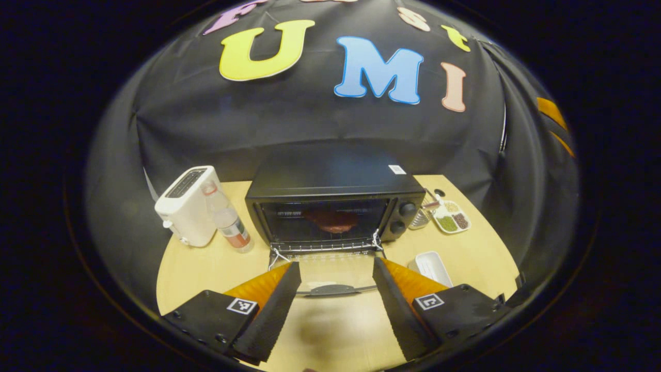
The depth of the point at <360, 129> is 0.566 meters.
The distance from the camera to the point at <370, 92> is 0.475 meters.
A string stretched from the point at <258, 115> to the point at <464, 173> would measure 1.109 meters.
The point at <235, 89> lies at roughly 0.380 meters from the camera.
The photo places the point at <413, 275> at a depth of 0.098 meters.
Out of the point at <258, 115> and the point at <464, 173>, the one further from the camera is the point at <464, 173>.
